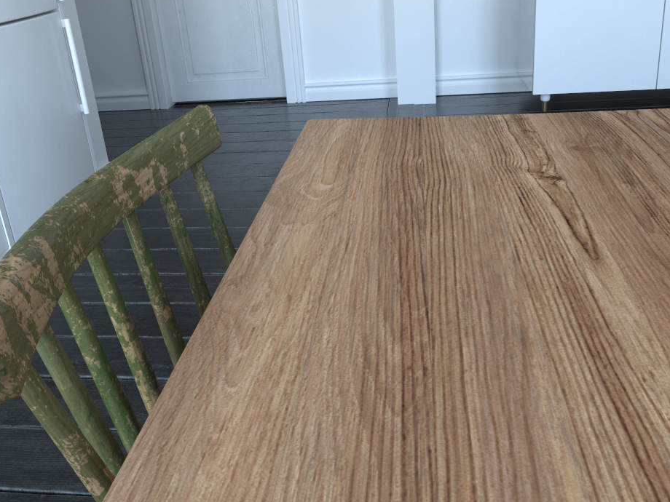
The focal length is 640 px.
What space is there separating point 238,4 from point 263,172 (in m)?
1.50

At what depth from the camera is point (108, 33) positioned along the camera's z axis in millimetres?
3939

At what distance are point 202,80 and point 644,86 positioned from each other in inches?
102

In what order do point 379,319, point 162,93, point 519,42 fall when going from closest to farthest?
point 379,319
point 519,42
point 162,93

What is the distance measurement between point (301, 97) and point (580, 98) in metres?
1.65

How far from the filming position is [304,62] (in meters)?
3.89

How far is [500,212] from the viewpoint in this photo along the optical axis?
676mm

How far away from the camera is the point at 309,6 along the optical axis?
12.2 feet

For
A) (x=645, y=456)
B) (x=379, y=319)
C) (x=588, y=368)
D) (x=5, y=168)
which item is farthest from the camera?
(x=5, y=168)

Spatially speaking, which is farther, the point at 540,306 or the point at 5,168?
the point at 5,168

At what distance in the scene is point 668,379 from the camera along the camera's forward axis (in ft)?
1.43

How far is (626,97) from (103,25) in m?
3.18

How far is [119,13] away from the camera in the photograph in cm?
387

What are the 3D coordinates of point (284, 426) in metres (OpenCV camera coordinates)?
(-0.03, 0.11, 0.42)

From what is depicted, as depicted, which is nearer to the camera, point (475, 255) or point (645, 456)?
point (645, 456)

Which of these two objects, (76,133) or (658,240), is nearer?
(658,240)

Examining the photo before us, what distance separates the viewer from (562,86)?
3252 millimetres

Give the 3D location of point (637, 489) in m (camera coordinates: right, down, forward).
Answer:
(0.16, 0.13, 0.36)

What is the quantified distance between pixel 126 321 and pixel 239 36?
362cm

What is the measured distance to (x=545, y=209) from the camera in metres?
0.67

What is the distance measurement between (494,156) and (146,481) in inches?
23.7

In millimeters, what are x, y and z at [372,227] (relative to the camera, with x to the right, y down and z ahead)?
(39, -25, 662)

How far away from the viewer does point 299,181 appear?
2.58 ft
